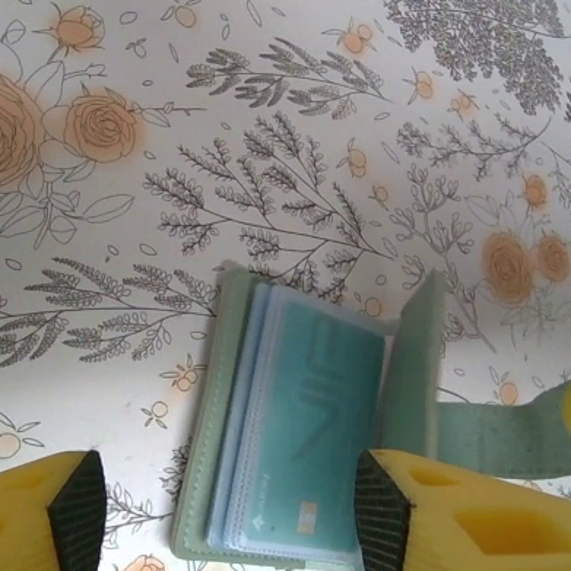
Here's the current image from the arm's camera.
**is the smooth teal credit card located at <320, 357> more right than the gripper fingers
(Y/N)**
Y

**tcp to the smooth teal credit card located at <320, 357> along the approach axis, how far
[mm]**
116 millimetres

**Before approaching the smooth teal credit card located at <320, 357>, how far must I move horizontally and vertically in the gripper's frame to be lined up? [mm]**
37 millimetres right; 56 millimetres down

